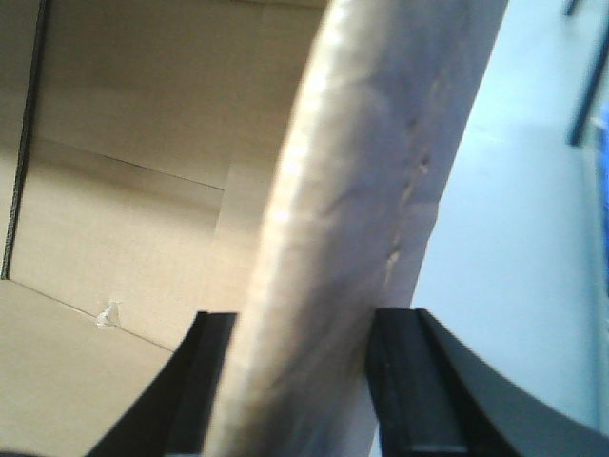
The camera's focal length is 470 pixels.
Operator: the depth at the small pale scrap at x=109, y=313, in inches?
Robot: 14.2 inches
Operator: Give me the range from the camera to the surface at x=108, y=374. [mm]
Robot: 305 millimetres
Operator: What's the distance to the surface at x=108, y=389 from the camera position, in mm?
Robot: 291 millimetres
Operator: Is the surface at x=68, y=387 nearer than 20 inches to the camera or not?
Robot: yes
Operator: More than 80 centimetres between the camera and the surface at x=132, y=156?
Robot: no
